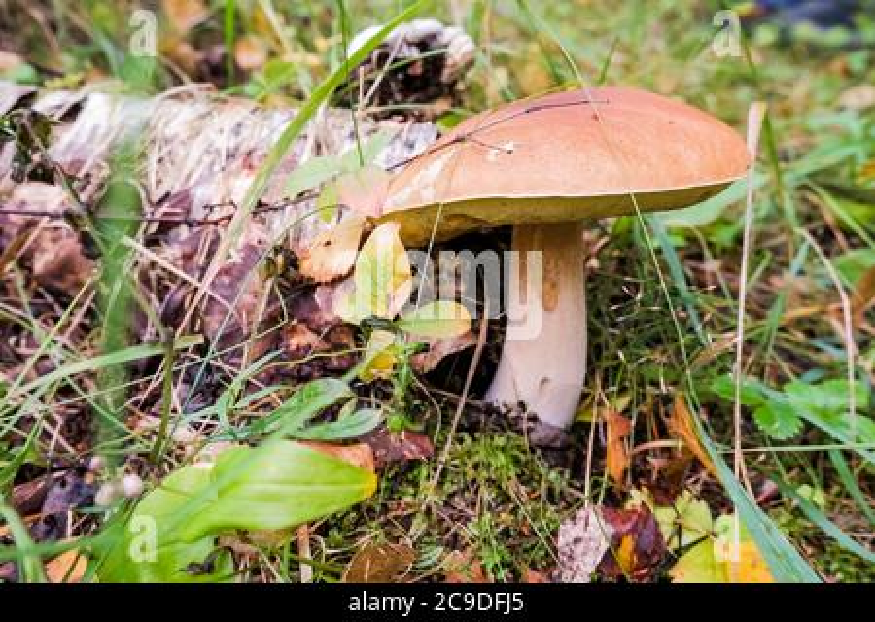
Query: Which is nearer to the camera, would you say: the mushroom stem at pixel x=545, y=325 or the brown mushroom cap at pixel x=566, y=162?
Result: The brown mushroom cap
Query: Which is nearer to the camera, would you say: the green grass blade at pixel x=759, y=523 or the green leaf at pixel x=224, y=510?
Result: The green leaf
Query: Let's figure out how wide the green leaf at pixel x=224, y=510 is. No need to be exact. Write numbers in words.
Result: Three centimetres
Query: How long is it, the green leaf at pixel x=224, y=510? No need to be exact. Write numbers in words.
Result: Eight centimetres
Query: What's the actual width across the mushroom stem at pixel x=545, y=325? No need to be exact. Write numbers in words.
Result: Three centimetres
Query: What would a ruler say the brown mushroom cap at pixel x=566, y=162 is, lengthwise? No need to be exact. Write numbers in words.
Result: Twelve centimetres
